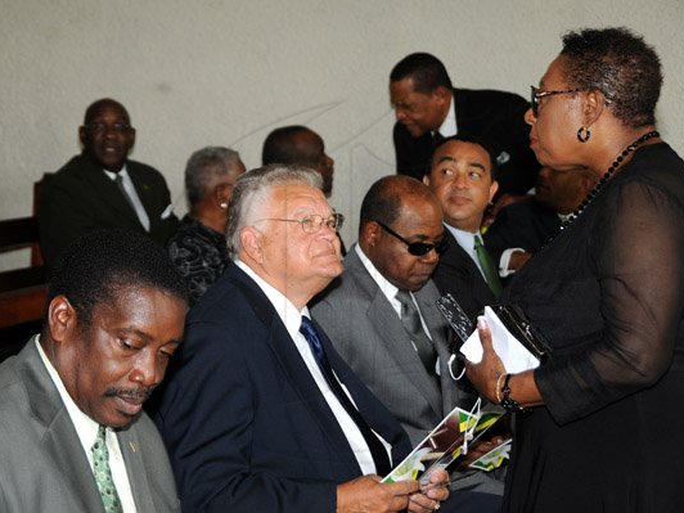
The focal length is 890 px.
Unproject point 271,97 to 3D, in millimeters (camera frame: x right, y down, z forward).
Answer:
(-413, -939, 5266)

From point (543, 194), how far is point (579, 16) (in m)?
1.33

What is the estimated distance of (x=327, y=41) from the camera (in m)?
5.18

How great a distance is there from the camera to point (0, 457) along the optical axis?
1.49m

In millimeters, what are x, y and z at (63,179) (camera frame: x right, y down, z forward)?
(-1509, -418, 4850)

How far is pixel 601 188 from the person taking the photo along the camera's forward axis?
189cm

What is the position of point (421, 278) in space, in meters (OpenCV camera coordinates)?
(0.26, 0.07, 2.89)

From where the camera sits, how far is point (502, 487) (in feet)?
8.96

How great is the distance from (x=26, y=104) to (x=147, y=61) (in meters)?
0.87

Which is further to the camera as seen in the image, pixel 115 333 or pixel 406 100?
pixel 406 100

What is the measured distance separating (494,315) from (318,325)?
744mm

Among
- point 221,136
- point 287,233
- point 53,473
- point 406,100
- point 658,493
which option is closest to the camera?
point 53,473

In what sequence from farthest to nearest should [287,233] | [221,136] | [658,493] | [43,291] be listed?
[221,136]
[43,291]
[287,233]
[658,493]

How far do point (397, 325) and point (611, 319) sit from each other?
1040mm

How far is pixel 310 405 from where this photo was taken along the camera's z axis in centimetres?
219

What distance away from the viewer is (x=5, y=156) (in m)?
5.67

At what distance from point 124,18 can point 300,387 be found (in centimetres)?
389

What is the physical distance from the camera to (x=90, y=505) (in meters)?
1.62

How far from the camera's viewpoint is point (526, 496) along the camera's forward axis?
200cm

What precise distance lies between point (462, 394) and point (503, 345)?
0.93 metres

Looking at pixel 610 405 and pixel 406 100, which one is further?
pixel 406 100

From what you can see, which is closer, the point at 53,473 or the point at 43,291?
the point at 53,473

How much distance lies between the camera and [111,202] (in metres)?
4.88
